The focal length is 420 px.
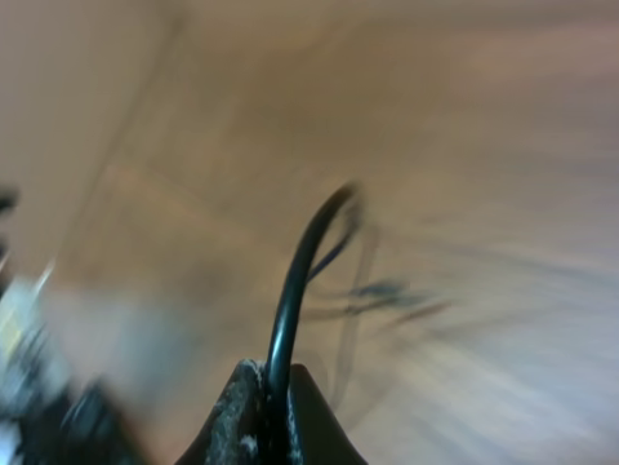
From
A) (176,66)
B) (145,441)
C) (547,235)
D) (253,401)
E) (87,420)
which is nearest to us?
(253,401)

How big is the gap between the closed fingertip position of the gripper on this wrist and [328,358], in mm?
421

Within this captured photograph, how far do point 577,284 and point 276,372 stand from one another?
393 mm

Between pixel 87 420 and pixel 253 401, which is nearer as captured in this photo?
pixel 253 401

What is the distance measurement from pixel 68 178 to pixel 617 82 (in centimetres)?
106.4

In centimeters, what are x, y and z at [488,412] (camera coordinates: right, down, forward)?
(16.3, 16.5, 39.2)

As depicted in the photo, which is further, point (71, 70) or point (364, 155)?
point (71, 70)

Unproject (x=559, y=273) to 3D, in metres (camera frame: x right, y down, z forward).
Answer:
(0.231, 0.038, 0.401)

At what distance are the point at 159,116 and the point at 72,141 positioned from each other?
0.235 m

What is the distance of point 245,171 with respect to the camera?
70.4 cm

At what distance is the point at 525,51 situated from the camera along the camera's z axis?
1.633 ft

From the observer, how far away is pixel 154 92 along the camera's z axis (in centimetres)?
101.1

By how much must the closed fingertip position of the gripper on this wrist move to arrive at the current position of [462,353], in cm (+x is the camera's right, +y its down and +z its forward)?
(15.6, 8.4, 32.7)

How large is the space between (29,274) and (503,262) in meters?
1.065

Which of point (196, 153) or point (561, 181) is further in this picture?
point (196, 153)

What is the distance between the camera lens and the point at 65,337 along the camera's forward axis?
0.853 metres

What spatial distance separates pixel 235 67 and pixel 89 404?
684 millimetres

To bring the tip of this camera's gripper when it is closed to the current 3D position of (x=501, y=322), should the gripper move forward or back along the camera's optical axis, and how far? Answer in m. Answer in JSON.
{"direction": "forward", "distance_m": 0.318}

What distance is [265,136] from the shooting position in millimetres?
706

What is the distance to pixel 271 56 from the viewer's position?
77.9 centimetres

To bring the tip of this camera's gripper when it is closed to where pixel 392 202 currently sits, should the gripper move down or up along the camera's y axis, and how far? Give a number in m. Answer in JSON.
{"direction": "up", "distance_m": 0.072}

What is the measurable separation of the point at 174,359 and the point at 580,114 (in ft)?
2.025

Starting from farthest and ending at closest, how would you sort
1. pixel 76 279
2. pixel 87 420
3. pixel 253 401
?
pixel 76 279
pixel 87 420
pixel 253 401

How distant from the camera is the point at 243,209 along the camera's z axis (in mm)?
674

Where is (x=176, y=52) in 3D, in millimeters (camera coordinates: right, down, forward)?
(-333, -449, 1017)

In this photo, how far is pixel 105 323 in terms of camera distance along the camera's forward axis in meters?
0.787

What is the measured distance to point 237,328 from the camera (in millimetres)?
592
